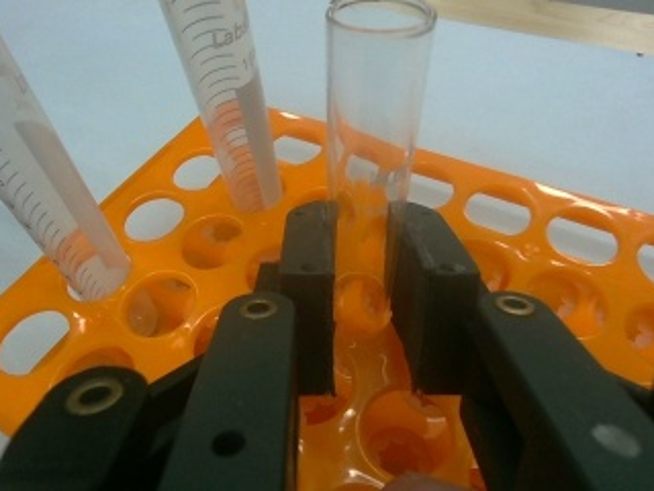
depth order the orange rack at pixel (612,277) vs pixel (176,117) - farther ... Pixel (176,117).
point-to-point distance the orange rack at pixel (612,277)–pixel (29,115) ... 0.134 m.
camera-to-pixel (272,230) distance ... 0.125 m.
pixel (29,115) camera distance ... 0.086 m.
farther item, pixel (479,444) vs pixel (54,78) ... Pixel (54,78).
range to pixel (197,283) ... 0.115 m.
